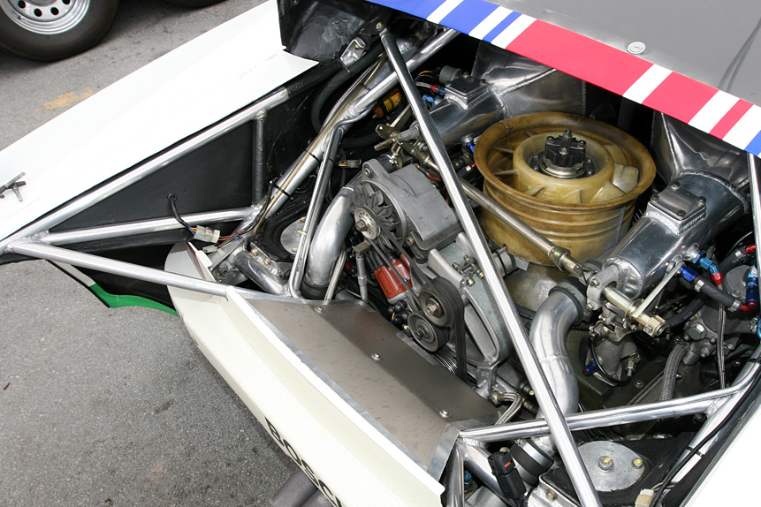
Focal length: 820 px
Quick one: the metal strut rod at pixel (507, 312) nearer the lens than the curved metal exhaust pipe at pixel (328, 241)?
yes
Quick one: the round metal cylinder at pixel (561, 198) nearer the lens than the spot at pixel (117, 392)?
yes
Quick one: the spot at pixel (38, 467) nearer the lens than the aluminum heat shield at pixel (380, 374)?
no
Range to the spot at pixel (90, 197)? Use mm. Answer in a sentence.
The spot at pixel (90, 197) sits 1730 millimetres from the camera.
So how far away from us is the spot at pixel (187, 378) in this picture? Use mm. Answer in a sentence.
The spot at pixel (187, 378) has a depth from the camera of 2337 millimetres.
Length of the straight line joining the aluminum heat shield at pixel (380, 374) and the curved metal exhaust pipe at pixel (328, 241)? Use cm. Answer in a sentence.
The straight-line distance between the aluminum heat shield at pixel (380, 374) and the curved metal exhaust pipe at pixel (328, 241) is 34 centimetres.
